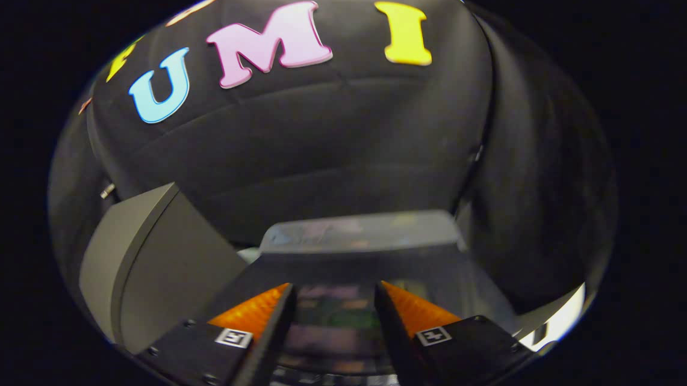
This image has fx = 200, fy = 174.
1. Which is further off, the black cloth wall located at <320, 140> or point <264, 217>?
point <264, 217>
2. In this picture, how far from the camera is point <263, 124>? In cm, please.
47 cm
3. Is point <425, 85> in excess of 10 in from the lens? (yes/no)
yes
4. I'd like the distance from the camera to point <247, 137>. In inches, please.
19 in
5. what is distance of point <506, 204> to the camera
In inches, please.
16 in
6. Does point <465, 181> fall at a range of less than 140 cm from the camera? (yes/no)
yes
